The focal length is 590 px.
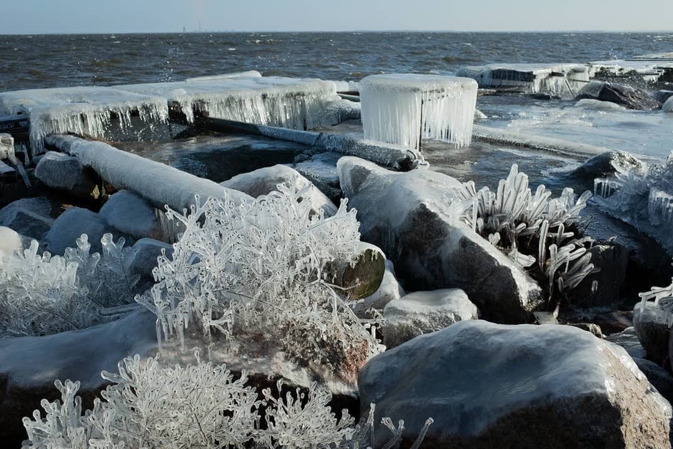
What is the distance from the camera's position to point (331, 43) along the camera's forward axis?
6400 cm

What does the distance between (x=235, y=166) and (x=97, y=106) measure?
9.49ft

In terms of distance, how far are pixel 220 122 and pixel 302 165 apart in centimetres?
399

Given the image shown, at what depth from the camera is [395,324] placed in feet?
10.1

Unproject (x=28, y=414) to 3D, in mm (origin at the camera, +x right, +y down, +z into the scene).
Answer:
(-1289, 794, 2480)

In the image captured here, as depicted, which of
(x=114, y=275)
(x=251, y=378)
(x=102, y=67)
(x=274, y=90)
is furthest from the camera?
(x=102, y=67)

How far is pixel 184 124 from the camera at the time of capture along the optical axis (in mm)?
10172

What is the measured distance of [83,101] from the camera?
9648 mm

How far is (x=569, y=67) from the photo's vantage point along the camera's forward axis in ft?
61.8

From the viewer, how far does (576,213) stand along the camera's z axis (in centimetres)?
459

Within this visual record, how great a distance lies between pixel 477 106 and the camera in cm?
1376

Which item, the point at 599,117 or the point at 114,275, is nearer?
the point at 114,275

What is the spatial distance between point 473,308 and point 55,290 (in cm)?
224

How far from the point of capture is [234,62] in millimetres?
31156

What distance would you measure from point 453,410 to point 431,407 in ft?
0.30

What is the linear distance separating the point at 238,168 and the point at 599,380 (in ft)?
21.1

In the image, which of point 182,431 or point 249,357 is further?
point 249,357

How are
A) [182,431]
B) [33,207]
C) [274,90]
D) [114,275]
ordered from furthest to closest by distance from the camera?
[274,90], [33,207], [114,275], [182,431]

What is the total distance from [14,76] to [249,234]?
879 inches

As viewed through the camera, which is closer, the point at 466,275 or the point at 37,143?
the point at 466,275

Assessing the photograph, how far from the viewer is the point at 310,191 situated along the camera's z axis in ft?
14.5

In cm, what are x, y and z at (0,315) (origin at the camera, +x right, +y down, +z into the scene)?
(-180, 49, 318)

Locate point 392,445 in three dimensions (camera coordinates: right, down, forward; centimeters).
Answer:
(19, 76, 204)
